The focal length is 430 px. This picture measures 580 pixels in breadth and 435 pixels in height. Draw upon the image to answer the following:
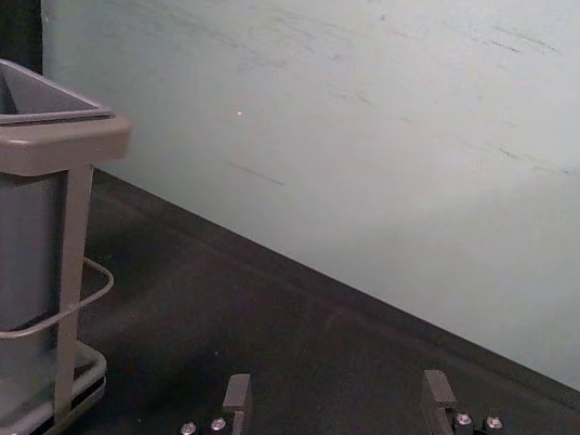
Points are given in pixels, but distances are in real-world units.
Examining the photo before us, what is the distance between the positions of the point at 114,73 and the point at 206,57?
0.20 meters

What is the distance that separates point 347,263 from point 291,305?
405mm

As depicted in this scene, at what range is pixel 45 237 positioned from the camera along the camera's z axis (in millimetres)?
175

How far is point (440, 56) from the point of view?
1.990 feet

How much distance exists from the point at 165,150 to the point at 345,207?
36.2cm

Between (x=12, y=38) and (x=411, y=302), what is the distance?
0.86 metres

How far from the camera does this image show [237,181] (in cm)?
79.2

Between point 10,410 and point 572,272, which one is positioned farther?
point 572,272

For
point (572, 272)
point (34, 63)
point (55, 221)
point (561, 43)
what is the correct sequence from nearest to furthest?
point (55, 221), point (561, 43), point (572, 272), point (34, 63)

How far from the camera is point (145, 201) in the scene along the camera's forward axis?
46.8 cm

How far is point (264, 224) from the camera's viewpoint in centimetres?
80.5

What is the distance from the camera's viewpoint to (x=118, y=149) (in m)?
0.18

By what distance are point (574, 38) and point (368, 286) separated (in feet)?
1.59

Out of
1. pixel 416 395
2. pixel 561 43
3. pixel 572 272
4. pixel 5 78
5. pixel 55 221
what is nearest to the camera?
pixel 55 221

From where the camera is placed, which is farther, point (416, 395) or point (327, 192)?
point (327, 192)

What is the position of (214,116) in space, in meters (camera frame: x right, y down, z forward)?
(-0.132, -0.178, 0.764)

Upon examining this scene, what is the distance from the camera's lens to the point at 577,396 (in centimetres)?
37.2

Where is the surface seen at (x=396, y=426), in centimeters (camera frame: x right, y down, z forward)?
(7.6, 15.0, 29.6)

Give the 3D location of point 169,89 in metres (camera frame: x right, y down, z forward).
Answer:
(-0.215, -0.229, 0.776)

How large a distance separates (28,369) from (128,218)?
0.24 meters

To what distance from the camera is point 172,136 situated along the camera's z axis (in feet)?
2.65

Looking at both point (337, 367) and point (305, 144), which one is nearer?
point (337, 367)

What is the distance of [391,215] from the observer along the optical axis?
28.05 inches
